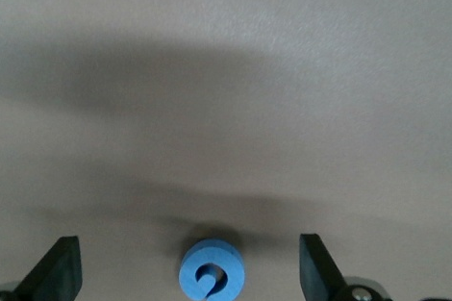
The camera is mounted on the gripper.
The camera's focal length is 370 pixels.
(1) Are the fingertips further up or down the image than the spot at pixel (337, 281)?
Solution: up
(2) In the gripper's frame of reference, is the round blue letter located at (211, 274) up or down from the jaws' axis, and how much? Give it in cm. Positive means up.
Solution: -2.5
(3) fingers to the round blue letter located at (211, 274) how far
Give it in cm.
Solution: 3.1
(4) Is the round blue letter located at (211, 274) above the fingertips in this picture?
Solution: no
